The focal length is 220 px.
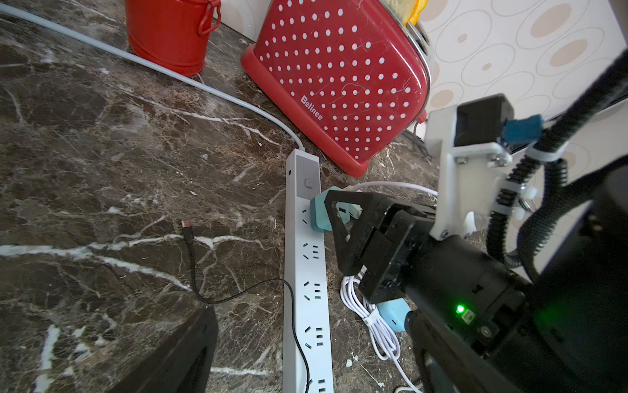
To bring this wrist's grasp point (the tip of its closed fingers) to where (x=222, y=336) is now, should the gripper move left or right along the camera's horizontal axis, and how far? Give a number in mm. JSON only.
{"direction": "left", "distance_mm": 86}

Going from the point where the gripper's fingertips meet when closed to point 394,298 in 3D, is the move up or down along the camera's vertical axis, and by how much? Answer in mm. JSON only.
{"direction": "down", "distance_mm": 23}

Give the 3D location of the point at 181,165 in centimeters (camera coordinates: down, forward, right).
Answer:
(-3.4, 25.7, -15.2)

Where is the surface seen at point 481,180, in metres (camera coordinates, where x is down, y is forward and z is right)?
(-0.010, 0.148, 0.115)

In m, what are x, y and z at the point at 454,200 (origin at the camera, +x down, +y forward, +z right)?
(0.003, 0.151, 0.099)

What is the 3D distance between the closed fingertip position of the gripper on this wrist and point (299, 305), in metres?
0.15

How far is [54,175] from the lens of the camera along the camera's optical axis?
19.5 centimetres

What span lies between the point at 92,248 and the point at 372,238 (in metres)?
0.23

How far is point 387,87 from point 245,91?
222 mm

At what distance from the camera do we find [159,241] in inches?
8.53

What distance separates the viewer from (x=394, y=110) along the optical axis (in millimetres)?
303

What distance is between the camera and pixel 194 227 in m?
0.24

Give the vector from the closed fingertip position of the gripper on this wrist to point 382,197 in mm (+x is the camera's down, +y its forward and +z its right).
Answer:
(-49, 66, 52)

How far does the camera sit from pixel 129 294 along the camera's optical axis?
0.19m

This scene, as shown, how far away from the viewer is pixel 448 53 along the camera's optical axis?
517 millimetres

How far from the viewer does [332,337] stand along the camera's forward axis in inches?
10.70

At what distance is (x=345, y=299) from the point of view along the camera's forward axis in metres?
0.29

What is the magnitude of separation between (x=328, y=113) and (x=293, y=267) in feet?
0.73

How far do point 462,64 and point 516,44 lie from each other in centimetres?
10.3

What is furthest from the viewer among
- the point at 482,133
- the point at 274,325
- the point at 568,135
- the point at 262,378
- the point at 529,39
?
the point at 529,39

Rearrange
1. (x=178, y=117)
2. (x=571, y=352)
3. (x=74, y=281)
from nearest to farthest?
1. (x=571, y=352)
2. (x=74, y=281)
3. (x=178, y=117)

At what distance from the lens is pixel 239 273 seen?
24.4cm

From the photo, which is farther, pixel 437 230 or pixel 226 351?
pixel 226 351

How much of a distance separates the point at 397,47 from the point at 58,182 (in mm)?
369

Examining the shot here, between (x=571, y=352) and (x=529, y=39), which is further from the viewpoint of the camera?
(x=529, y=39)

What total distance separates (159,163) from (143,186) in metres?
0.03

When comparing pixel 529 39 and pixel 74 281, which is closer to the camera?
pixel 74 281
